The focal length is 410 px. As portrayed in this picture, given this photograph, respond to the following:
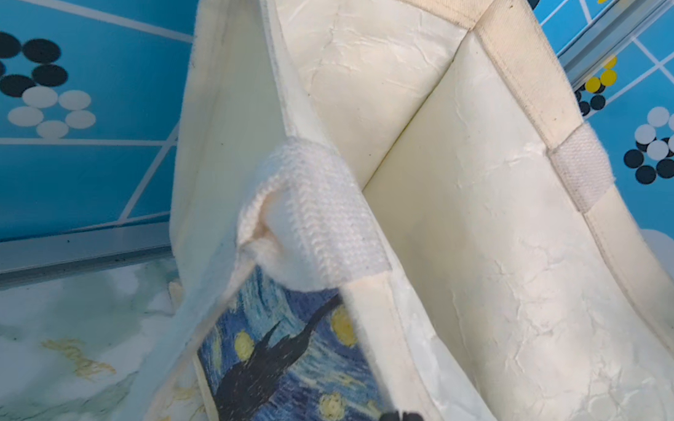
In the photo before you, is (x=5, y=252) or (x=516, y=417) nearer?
(x=516, y=417)

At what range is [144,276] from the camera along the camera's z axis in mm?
325

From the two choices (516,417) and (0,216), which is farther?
(0,216)

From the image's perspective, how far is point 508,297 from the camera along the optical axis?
0.766ft

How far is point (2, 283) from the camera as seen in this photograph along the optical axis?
280 millimetres

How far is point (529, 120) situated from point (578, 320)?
0.113 meters

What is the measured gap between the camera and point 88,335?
0.941ft

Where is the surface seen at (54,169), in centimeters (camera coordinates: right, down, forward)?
(-17.7, -2.5, 29.0)

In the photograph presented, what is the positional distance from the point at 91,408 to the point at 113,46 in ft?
0.641

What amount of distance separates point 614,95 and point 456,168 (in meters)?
0.366

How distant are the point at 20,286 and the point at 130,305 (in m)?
0.060

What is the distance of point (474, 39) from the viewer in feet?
0.718

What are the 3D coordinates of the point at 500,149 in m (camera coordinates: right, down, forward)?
(0.095, -0.033, 0.227)

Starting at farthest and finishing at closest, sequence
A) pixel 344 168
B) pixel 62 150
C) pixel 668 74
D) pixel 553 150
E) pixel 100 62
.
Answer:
pixel 668 74 > pixel 62 150 > pixel 100 62 > pixel 553 150 > pixel 344 168

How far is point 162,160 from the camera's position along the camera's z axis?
32.3 centimetres

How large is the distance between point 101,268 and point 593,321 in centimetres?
32.7

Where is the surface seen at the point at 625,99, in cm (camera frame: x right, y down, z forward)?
(35.1, -12.7, 45.7)

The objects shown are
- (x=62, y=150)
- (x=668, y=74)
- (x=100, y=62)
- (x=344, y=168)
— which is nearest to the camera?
(x=344, y=168)

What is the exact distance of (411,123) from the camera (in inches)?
9.95

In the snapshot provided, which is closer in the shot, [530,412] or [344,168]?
[344,168]

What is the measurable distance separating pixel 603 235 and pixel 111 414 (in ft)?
1.012

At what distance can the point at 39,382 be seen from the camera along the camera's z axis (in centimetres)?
26.1

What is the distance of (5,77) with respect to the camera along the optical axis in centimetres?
22.8
